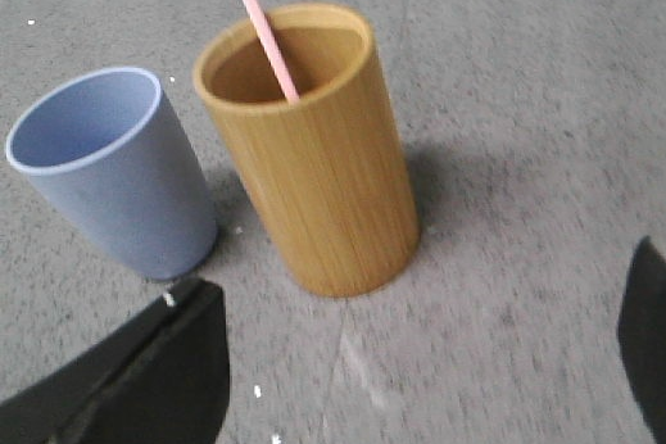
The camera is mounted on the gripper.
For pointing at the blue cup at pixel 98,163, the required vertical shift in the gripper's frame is down.
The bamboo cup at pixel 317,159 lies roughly 163 mm from the fingertips.
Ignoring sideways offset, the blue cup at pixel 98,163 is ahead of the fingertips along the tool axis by 174 mm.
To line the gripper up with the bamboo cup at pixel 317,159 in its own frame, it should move 43 mm left and 30 mm down.
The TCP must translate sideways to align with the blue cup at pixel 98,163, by 147 mm left.
